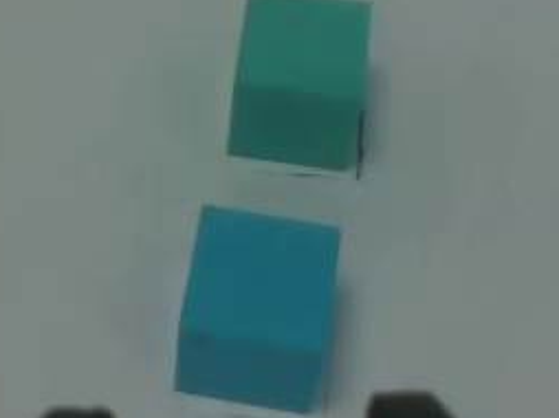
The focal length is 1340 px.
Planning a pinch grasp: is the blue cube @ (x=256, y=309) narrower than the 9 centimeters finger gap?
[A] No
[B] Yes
B

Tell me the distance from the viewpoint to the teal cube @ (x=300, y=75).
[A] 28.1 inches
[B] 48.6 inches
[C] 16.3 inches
C

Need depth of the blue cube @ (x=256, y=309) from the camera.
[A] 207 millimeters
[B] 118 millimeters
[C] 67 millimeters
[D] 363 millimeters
D

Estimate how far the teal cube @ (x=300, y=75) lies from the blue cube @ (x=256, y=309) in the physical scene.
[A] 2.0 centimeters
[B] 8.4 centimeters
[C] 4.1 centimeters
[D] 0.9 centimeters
B

